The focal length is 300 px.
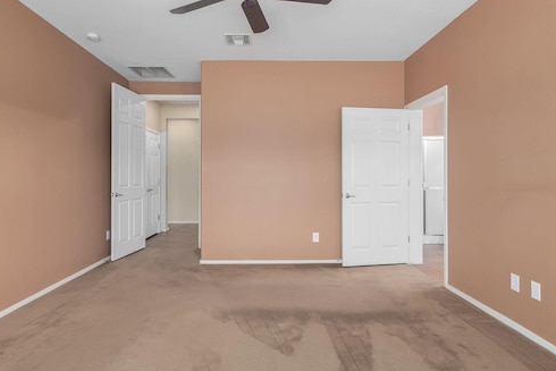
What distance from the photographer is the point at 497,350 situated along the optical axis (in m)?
2.11

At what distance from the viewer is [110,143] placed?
13.8 ft

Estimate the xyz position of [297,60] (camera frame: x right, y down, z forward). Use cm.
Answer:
(26, -167, 403)

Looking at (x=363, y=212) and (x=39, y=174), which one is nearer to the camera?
(x=39, y=174)

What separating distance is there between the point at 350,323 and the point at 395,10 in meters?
2.83

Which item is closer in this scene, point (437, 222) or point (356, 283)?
point (356, 283)

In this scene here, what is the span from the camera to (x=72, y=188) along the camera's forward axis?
11.0ft

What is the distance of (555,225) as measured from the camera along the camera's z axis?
2.09m

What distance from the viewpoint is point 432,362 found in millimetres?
1951

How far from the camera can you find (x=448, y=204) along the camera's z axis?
3166 millimetres

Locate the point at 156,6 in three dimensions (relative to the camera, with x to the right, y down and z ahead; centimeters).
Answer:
(-112, -164, 268)

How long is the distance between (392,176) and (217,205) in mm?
2325

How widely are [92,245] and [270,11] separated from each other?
3.45 m

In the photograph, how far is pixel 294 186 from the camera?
4078 millimetres

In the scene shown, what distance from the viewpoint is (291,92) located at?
160 inches

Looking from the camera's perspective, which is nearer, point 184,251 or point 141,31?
point 141,31

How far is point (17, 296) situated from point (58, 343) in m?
0.94

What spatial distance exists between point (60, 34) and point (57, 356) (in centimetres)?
311

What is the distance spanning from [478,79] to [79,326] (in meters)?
3.91

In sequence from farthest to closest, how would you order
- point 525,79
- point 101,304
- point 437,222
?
point 437,222, point 101,304, point 525,79

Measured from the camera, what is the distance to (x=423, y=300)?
2937 mm

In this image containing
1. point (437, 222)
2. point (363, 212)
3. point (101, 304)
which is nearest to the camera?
point (101, 304)

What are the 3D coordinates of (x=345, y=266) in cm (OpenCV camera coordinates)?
(86, 103, 395)
